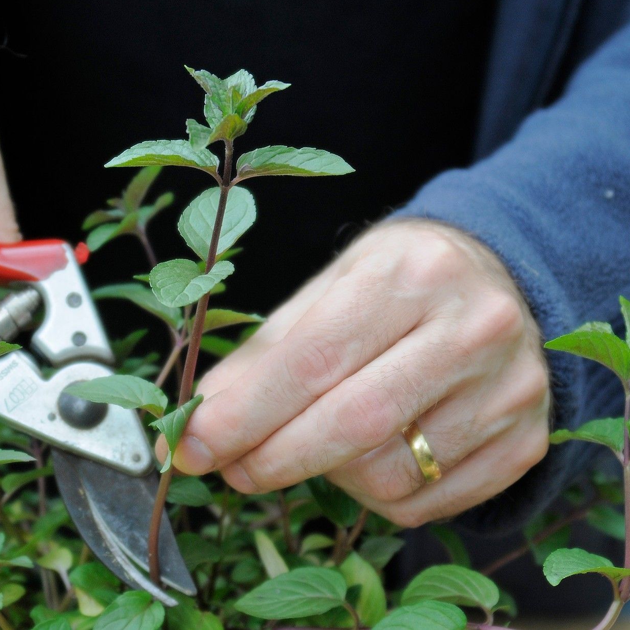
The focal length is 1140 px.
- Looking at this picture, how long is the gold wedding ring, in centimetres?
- 2.0 cm or so.
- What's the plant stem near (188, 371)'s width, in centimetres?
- 0.4 cm
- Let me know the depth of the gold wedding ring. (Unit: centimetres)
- Approximately 38.0 cm.
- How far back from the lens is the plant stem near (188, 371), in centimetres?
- Around 34.0 cm.
